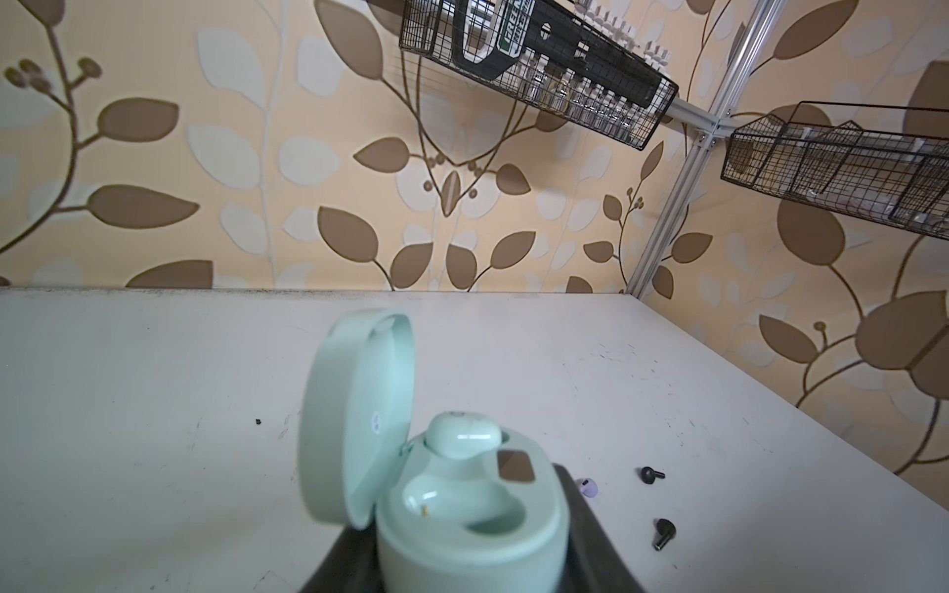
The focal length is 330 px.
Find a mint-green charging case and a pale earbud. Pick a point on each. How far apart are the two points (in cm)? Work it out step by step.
Mint-green charging case: pixel (393, 487), depth ≈ 7.1 cm
Pale earbud: pixel (462, 435), depth ≈ 8.6 cm
Offset in the image plane ≈ 1.5 cm
Depth offset = 8.6 − 7.1 = 1.5 cm
Straight-line distance = √(offset in the image plane² + depth offset²) = √(1.5² + 1.5²) = 2.1 cm
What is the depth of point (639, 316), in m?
0.782
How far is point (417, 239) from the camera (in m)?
0.611
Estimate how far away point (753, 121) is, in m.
0.694
